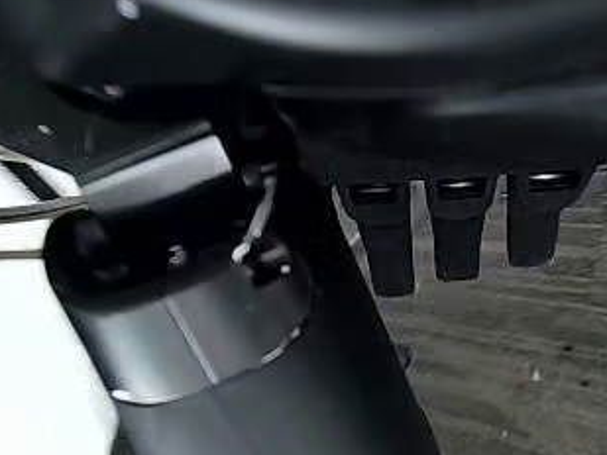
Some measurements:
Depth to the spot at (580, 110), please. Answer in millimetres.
Around 61 millimetres
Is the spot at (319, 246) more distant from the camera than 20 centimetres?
No
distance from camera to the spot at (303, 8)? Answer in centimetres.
Around 5.1 centimetres
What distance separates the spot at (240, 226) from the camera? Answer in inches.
Around 2.5 inches
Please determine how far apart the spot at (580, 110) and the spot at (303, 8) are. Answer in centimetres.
Around 3.1 centimetres
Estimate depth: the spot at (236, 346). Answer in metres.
Around 0.062 metres
